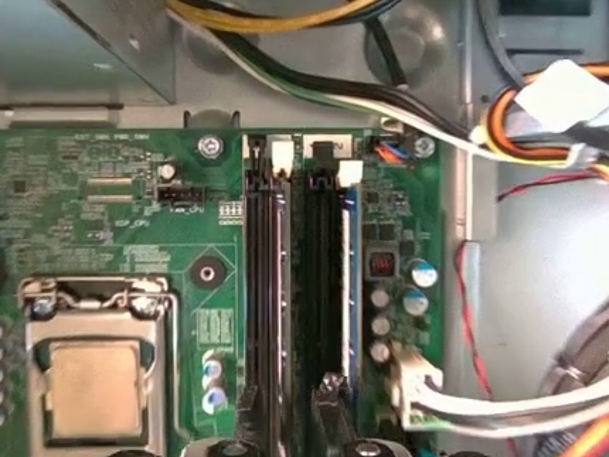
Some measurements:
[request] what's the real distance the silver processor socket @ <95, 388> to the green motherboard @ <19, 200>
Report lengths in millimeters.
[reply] 69 mm
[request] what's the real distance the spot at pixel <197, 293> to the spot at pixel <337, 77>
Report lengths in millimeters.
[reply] 91 mm
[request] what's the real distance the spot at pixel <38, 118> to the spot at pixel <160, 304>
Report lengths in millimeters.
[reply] 77 mm
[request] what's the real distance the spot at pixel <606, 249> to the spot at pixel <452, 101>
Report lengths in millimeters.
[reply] 82 mm
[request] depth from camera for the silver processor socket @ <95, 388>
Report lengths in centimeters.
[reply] 18.6 cm
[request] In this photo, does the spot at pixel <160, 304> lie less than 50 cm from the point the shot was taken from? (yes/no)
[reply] yes
